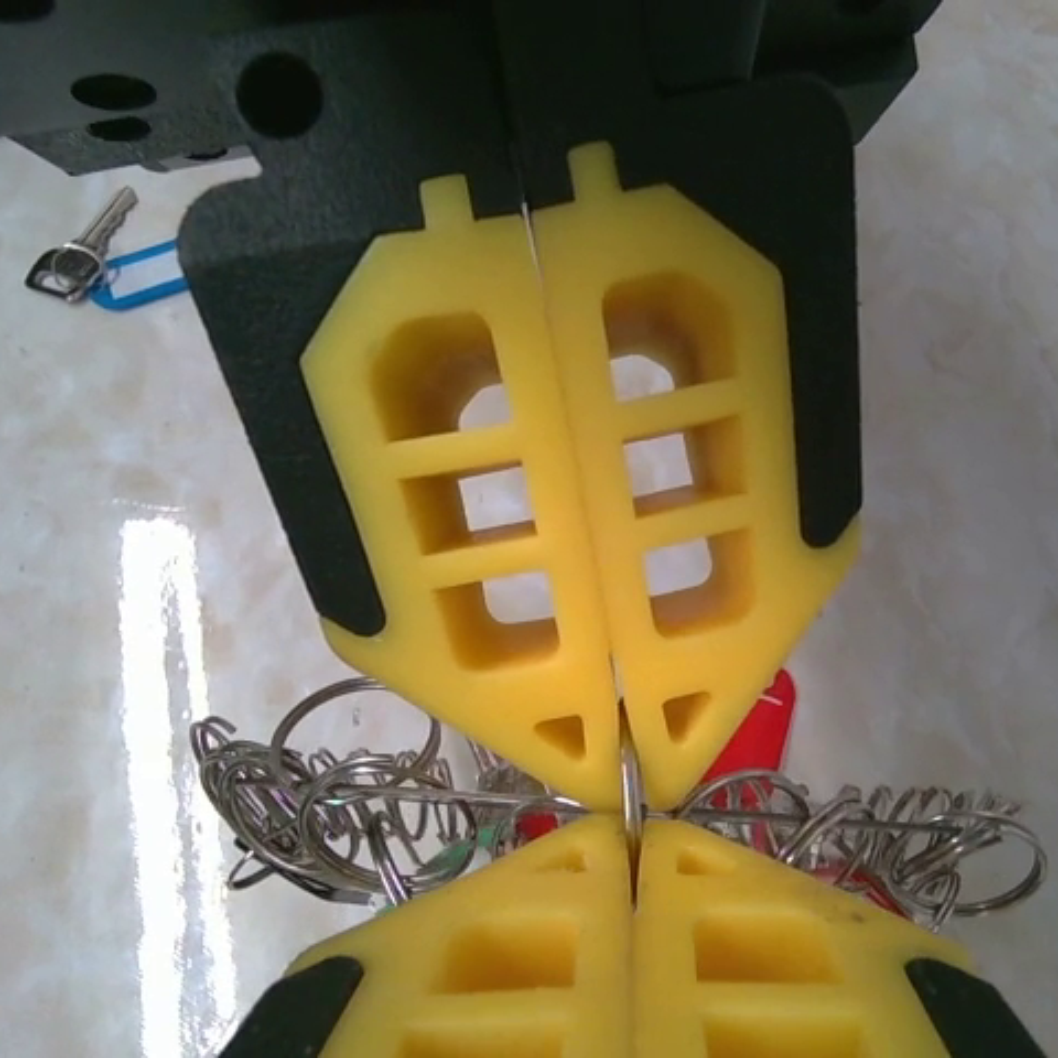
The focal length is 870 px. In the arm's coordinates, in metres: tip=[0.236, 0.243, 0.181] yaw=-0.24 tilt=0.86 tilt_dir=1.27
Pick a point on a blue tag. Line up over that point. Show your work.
Blue tag: at (113, 298)
Where the gripper would land: (593, 892)
Gap right in the image: about -0.173 m
Gap up in the image: about 0.193 m
Image right, in the arm's axes = (cos(yaw), sin(yaw)) = (cos(-0.24), sin(-0.24)) = (0.971, -0.238)
Image up, in the arm's axes = (-sin(yaw), cos(yaw)) = (0.238, 0.971)
Move = gap right * image right + gap up * image up = -0.173 * (0.971, -0.238) + 0.193 * (0.238, 0.971) = (-0.122, 0.229) m
Goal = tip + move = (0.236, 0.243) + (-0.122, 0.229) = (0.114, 0.472) m
Length of the move = sqrt((-0.122)^2 + 0.229^2) = 0.259 m
Lined up before the move (within 0.02 m)? 0.259 >= 0.02, so no
